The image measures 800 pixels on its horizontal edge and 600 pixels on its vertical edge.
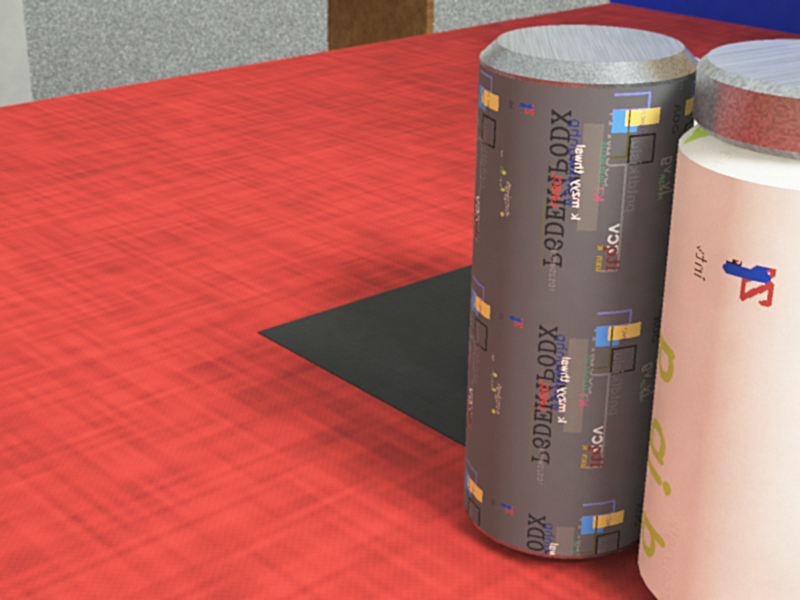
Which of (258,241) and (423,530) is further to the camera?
(258,241)

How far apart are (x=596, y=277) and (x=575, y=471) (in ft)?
0.17

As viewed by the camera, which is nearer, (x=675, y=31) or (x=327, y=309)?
(x=327, y=309)

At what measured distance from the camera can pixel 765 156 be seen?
0.877ft

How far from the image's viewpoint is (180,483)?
1.246 ft

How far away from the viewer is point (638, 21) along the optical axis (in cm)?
107.3

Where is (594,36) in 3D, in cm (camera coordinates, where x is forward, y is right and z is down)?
(31.9, 4.8, -6.5)

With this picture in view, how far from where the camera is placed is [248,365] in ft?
1.49

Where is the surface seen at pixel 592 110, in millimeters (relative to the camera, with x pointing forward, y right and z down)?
(292, 44, -43)

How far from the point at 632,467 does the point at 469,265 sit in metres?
0.22

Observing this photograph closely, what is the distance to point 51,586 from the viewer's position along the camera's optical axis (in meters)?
0.33

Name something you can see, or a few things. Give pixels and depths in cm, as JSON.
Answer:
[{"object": "can", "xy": [569, 282], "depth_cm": 30.8}]

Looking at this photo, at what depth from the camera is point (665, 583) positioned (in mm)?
315

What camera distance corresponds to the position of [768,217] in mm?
266

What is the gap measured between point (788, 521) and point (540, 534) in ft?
0.23

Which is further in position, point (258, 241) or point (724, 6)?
point (724, 6)

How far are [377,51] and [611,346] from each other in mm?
667

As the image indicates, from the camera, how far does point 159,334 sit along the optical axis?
0.48 m
